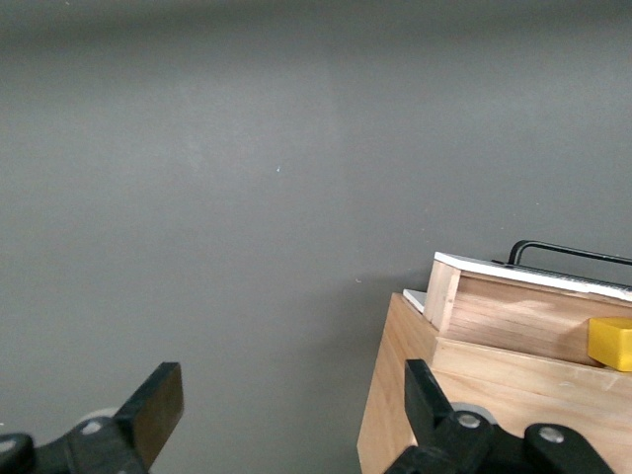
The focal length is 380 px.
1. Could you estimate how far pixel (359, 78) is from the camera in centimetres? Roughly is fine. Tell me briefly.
Roughly 55 cm.
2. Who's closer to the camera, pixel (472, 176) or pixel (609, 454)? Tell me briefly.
Pixel (609, 454), by the look of it.
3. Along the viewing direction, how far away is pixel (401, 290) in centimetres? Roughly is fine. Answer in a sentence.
It's about 59 cm away.
